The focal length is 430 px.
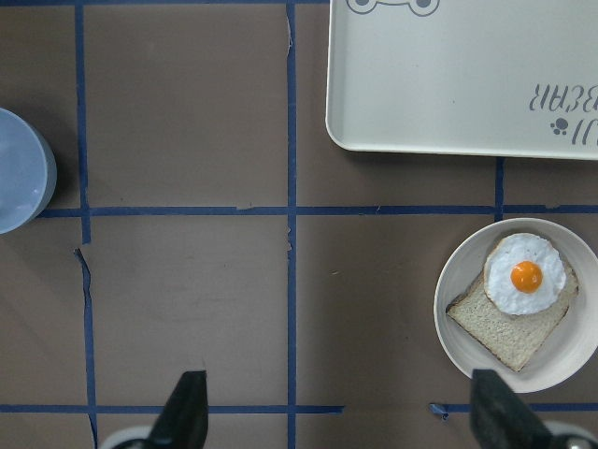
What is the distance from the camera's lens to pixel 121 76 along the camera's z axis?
0.496m

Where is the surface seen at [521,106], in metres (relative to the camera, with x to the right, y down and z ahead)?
(0.253, -0.138, 0.496)

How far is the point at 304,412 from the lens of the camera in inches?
20.56

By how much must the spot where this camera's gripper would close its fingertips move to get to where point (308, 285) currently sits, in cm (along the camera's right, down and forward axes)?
(-0.4, 1.3, 35.2)

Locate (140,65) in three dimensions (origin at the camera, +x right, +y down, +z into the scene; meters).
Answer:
(-0.184, -0.184, 0.495)

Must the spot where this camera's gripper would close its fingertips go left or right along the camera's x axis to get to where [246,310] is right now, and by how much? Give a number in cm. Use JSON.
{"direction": "left", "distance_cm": 7.8}

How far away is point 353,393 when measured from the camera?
0.521 metres

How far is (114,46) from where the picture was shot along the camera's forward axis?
1.619ft

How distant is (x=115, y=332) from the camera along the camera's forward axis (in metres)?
0.516

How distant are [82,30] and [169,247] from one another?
0.266m

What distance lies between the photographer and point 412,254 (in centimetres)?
51.0

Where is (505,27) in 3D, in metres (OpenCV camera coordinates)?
(0.232, -0.225, 0.490)

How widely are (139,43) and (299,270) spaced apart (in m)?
0.318

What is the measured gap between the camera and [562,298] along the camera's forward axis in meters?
0.495

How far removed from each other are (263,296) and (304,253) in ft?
0.229

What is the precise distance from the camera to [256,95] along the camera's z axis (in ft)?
1.631

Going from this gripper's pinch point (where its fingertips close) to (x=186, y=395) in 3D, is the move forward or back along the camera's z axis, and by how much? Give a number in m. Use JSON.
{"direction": "back", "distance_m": 0.032}

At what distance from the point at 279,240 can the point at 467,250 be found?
21.4cm

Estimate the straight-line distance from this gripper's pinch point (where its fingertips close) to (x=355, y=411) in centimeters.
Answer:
40.1

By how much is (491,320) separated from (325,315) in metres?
0.190

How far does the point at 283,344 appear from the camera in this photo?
517 millimetres

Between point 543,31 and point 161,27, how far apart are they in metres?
0.434
